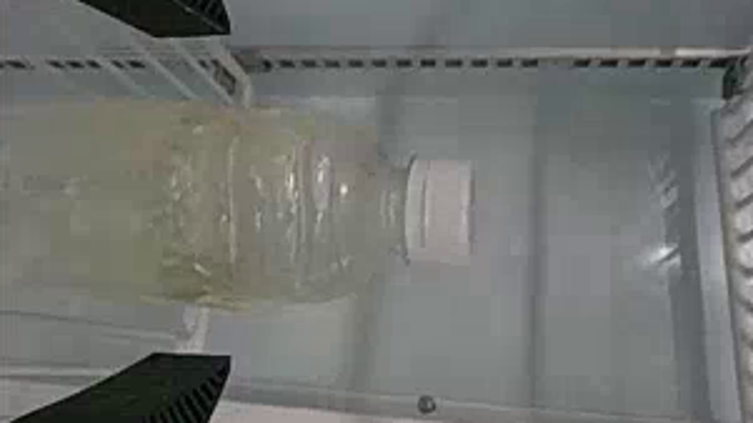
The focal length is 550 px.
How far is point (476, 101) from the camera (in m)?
0.338
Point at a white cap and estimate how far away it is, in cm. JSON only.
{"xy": [441, 176], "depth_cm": 14.8}
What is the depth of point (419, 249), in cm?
14.9
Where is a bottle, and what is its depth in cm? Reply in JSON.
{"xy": [156, 201], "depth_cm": 13.8}
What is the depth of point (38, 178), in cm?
14.6
